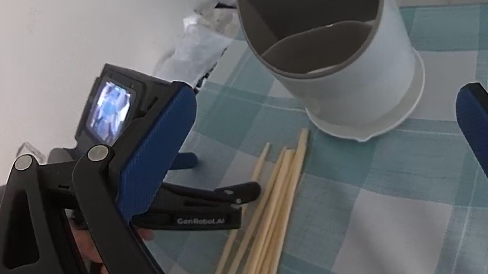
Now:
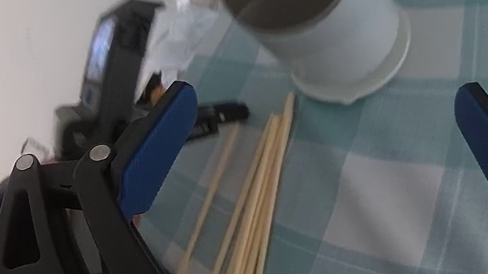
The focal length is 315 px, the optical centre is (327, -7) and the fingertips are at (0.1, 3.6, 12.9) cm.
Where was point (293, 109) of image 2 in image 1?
[306, 144]
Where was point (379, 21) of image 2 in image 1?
[400, 65]
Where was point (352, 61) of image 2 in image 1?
[370, 103]
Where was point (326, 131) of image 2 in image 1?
[339, 168]
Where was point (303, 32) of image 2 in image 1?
[327, 75]
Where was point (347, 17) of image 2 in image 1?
[370, 62]
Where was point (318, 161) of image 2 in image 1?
[330, 197]
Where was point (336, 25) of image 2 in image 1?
[359, 69]
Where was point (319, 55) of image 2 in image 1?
[339, 97]
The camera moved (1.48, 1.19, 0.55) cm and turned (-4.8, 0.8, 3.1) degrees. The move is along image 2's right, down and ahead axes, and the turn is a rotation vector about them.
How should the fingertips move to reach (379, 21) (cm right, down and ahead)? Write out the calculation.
In image 1: (400, 65)
Lens distortion: too large to triangulate
Estimated depth ≈ 22.0 cm
Right of the camera = (x − centre x) × depth / focal length = (379 − 327) × 22.0 / 315 = 3.6 cm
Down from the camera = (y − centre y) × depth / focal length = (21 − (-7)) × 22.0 / 315 = 2.0 cm
From the fingertips = (right, down, depth) − fingertips = (3.6, 2.0, 22.0) − (0.1, 3.6, 12.9) = (3.5, -1.6, 9.1) cm
Between the fingers? no
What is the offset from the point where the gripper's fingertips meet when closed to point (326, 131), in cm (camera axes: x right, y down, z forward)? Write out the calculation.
In image 1: (339, 168)
Lens distortion: too large to triangulate
Estimated depth ≈ 24.0 cm
Right of the camera ≈ 0.0 cm
Down from the camera ≈ 11.3 cm
From the fingertips = (right, down, depth) − fingertips = (0.0, 11.3, 24.0) − (0.1, 3.6, 12.9) = (-0.1, 7.7, 11.1) cm
Between the fingers? no
